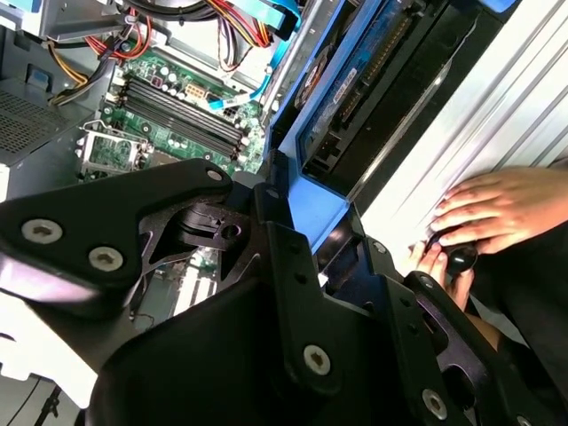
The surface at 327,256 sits 137 mm from the camera.
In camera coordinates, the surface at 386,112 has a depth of 127 mm.
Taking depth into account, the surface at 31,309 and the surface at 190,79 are 349 mm apart.
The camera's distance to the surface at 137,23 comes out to 325 mm.
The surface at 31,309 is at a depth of 61 mm.
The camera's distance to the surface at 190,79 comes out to 368 mm.
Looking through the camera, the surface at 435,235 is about 478 mm away.
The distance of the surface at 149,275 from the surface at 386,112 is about 382 mm.
